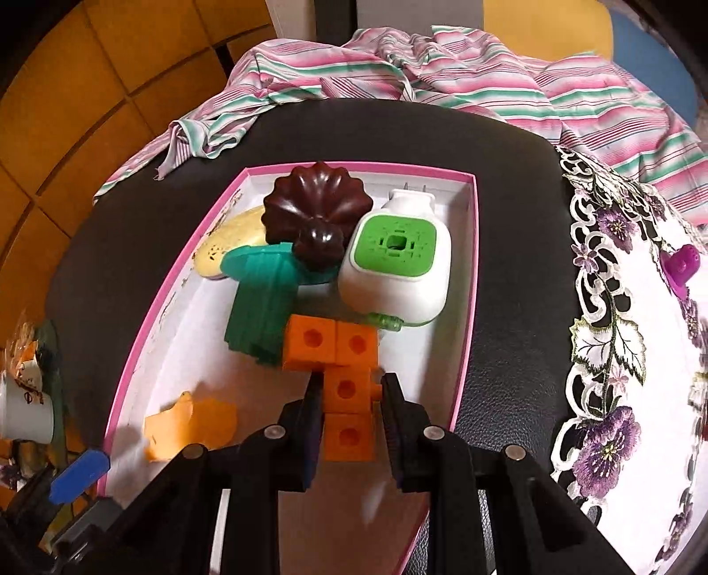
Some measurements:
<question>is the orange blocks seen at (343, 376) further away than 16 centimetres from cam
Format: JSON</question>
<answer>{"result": false}</answer>
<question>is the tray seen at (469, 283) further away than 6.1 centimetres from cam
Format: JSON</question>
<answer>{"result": true}</answer>
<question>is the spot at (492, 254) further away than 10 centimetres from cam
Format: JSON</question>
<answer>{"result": true}</answer>
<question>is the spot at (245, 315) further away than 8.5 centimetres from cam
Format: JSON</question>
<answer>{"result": true}</answer>
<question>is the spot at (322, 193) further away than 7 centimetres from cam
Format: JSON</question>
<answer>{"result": true}</answer>
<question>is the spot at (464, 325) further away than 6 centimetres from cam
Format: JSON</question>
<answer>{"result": true}</answer>
